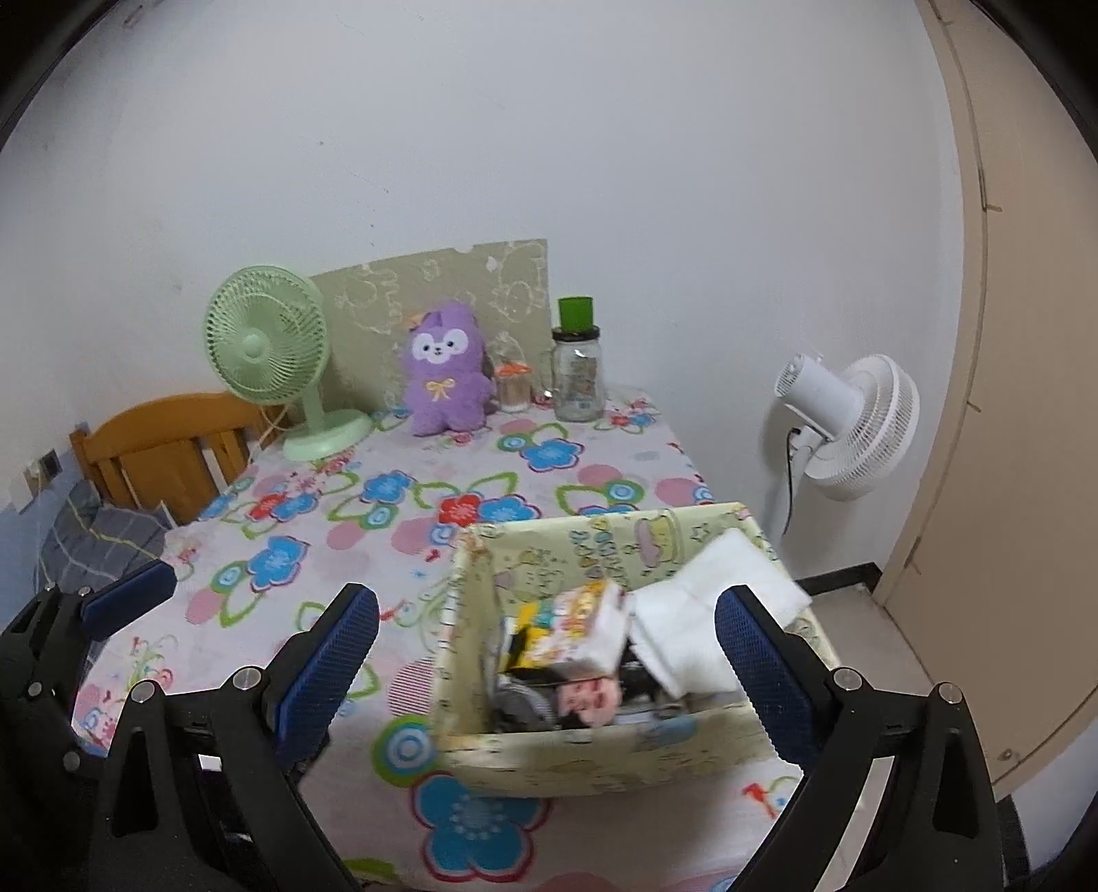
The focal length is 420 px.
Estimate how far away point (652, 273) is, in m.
0.66
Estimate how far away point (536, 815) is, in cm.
18.5
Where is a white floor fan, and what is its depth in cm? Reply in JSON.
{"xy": [851, 426], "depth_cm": 59.0}
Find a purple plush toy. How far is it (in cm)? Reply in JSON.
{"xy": [442, 374], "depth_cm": 62.0}
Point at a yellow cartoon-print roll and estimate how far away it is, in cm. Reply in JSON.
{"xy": [569, 628], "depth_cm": 20.7}
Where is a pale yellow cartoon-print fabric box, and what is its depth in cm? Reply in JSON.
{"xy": [604, 755], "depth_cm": 14.3}
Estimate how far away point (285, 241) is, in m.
0.59
